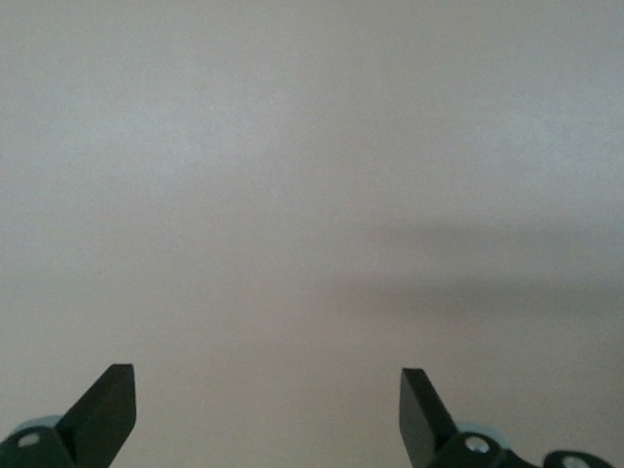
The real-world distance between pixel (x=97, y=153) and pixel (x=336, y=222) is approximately 330 mm.
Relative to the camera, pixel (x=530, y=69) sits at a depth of 566 mm.
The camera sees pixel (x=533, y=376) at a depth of 612 mm.
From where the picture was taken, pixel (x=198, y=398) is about 622 mm away.
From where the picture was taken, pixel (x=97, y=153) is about 584 mm away.
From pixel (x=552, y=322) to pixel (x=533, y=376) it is 78 mm.
